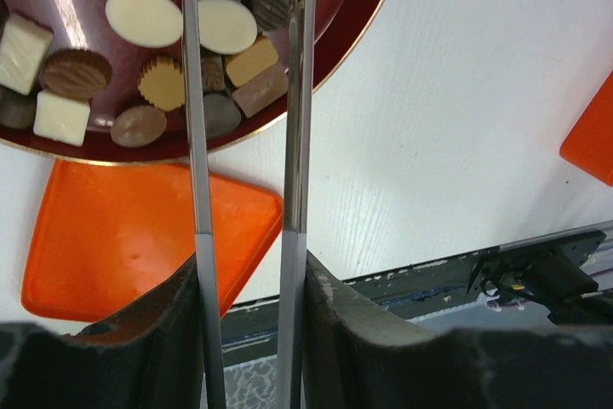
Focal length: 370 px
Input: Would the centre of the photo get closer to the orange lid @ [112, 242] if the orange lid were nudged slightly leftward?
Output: no
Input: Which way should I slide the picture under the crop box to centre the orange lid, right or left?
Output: right
